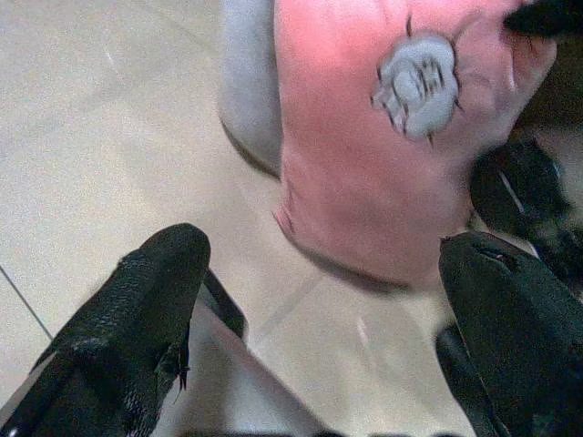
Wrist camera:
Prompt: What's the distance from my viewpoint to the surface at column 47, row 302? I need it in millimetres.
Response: 519 mm

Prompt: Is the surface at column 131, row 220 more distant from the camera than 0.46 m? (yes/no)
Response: yes

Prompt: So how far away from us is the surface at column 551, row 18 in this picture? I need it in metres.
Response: 0.248 m

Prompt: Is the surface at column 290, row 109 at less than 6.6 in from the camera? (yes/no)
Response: no

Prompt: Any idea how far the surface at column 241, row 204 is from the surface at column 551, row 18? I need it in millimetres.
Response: 458 mm

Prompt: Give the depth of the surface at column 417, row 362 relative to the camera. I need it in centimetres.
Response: 51.9 cm

